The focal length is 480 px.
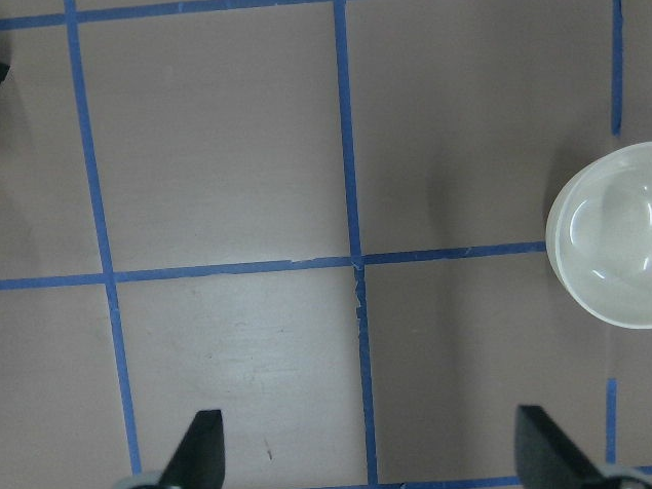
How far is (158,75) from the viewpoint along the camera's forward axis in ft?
1.42

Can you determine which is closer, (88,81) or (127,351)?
(88,81)

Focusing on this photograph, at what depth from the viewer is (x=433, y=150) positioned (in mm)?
437

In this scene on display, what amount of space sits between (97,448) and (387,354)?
312 mm

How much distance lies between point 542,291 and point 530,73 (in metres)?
0.20

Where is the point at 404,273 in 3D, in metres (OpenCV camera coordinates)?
(0.075, 0.028, 0.454)

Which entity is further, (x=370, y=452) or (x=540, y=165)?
(x=370, y=452)

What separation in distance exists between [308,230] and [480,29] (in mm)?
236

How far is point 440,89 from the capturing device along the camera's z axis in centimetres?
42.9

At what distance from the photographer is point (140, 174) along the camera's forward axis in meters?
0.45

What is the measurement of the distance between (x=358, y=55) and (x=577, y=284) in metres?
0.28

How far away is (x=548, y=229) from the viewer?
399mm

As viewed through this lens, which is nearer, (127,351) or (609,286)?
(609,286)

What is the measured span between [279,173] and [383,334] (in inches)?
7.25

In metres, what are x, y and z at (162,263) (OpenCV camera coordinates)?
(-0.157, 0.018, 0.458)

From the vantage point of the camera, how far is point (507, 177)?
0.44 metres

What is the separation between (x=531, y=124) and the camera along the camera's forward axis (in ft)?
1.42

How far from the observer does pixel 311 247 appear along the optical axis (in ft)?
1.49

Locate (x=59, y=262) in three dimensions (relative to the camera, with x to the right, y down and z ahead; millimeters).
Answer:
(-257, 17, 460)

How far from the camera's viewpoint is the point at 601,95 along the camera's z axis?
42.7 centimetres

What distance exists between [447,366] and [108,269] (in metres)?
0.34
